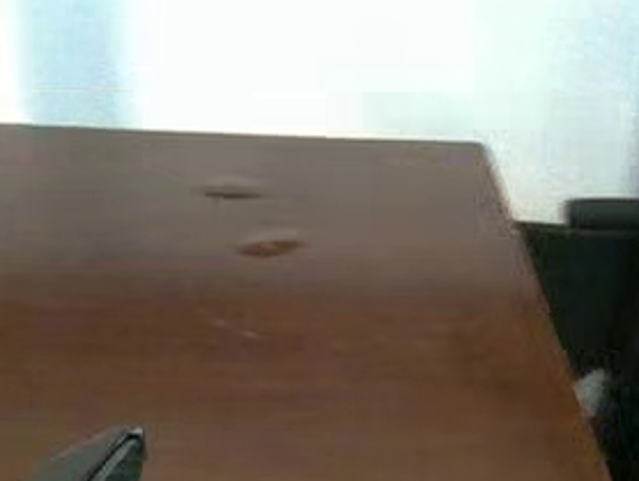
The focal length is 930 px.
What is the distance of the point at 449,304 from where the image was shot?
1.450 ft

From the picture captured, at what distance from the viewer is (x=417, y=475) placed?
318 millimetres

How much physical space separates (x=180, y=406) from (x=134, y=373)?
0.033m

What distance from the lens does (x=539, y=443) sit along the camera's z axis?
0.339 m

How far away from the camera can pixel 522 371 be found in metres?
0.386

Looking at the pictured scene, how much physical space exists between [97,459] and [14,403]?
277 millimetres

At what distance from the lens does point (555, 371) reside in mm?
388

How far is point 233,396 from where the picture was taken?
36.3cm

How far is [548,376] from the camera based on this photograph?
385mm

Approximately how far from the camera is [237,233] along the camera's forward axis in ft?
1.683

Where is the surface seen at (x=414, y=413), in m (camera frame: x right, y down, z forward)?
(0.037, 0.067, 0.355)

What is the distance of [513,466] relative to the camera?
1.064 feet

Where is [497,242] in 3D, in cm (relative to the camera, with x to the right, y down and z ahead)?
(9.7, 0.2, 51.0)

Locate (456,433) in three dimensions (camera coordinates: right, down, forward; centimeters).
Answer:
(5.1, 7.2, 34.3)

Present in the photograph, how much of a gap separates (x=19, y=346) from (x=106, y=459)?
0.317 m
